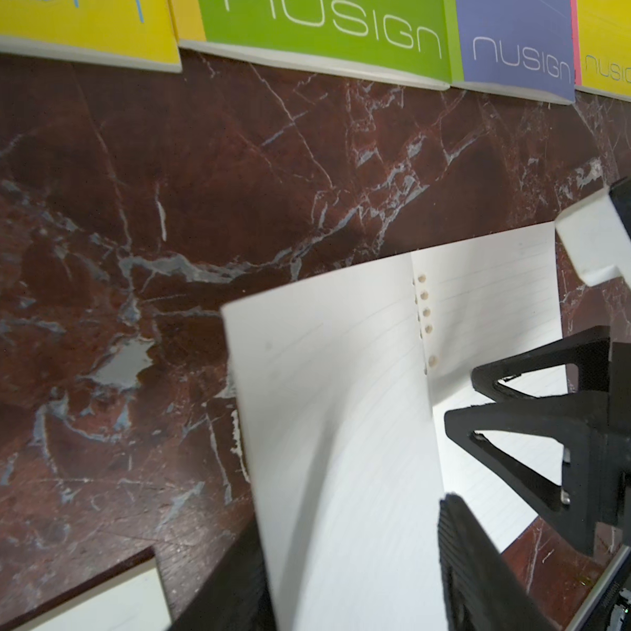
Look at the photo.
### What is the depth value of the green cover near (x=367, y=31)? Tell me briefly.
I'd say 0.168 m.

### Tell me how to nudge the arm so it's aiming right at the yellow cover near (x=97, y=31). Tell me briefly.
I'd say 0.088 m to the left and 0.114 m up.

### Determine the lateral and vertical displacement of the end effector required to align it with the green cover near (x=367, y=31) in the tool frame. Reply in plain English.
0.002 m to the right and 0.124 m up to line up with the green cover near (x=367, y=31).

### distance from camera to the yellow cover near (x=97, y=31)? Tell me briefly.
Roughly 0.117 m.

